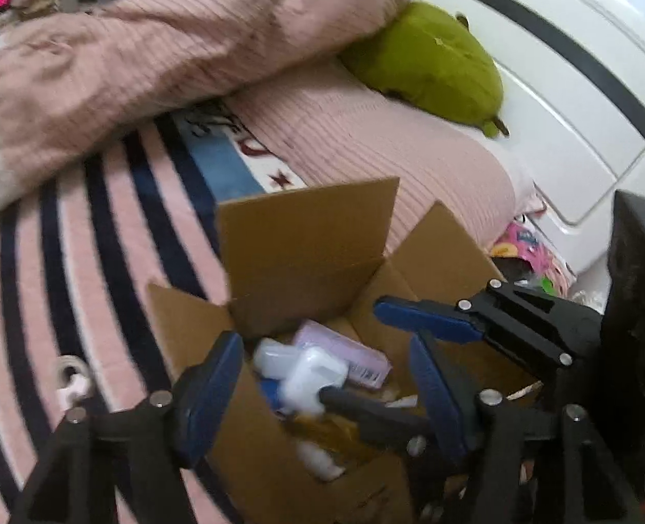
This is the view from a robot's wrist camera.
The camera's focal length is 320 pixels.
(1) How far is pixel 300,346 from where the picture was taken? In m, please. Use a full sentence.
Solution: Pixel 300,346 is at a depth of 0.258 metres.
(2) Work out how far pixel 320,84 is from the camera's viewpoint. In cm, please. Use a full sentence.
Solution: In camera coordinates, pixel 320,84 has a depth of 47.8 centimetres.
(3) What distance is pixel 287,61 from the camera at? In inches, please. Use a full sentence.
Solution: The camera sees pixel 287,61 at a depth of 16.3 inches.
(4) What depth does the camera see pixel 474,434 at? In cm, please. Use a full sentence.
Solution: From where the picture was taken, pixel 474,434 is about 6.8 centimetres away.
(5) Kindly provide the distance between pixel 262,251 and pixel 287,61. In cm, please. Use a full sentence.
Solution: The vector from pixel 262,251 to pixel 287,61 has a length of 37.7 centimetres.
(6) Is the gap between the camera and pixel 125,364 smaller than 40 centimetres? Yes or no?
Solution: Yes
